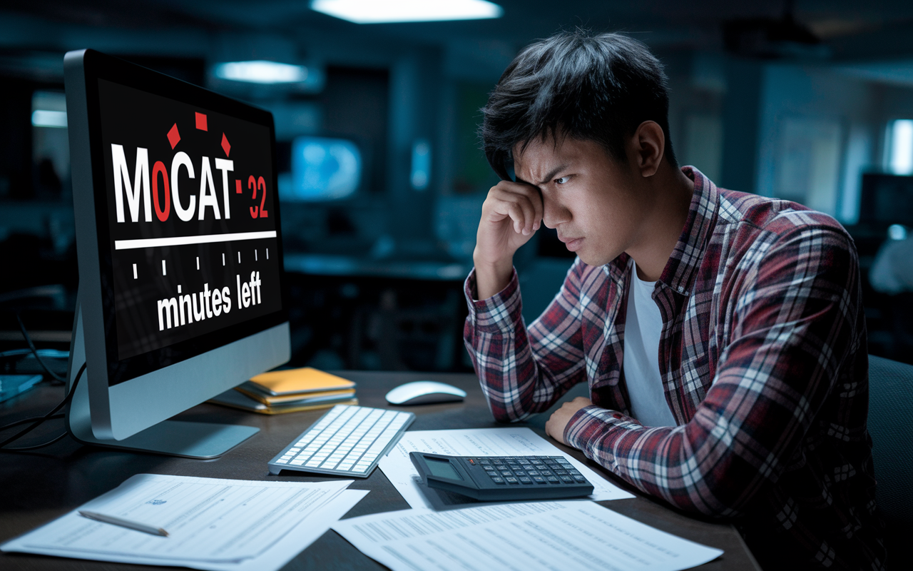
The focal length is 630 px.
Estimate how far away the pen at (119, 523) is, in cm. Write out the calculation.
Edge pixels: (79, 511), (168, 534)
Physical size across the line of sight ~ 9.4 cm
Apparent size = sqrt((168 - 79)**2 + (534 - 511)**2) = 92 px
Depth = focal length * physical size / apparent size = 630 * 9.4 / 92 = 64.4 cm
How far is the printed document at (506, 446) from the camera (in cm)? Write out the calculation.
Edge pixels: (379, 462), (633, 495)
Physical size across the line of sight ~ 37.6 cm
Apparent size = sqrt((633 - 379)**2 + (495 - 462)**2) = 256 px
Depth = focal length * physical size / apparent size = 630 * 37.6 / 256 = 92.5 cm
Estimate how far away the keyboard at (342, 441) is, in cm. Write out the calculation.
Edge pixels: (269, 472), (415, 415)
Physical size across the line of sight ~ 22.7 cm
Apparent size = sqrt((415 - 269)**2 + (472 - 415)**2) = 157 px
Depth = focal length * physical size / apparent size = 630 * 22.7 / 157 = 91.1 cm
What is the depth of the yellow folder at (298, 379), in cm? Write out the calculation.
Edge pixels: (241, 387), (341, 377)
Physical size across the line of sight ~ 19.0 cm
Apparent size = sqrt((341 - 241)**2 + (387 - 377)**2) = 100 px
Depth = focal length * physical size / apparent size = 630 * 19.0 / 100 = 119.7 cm
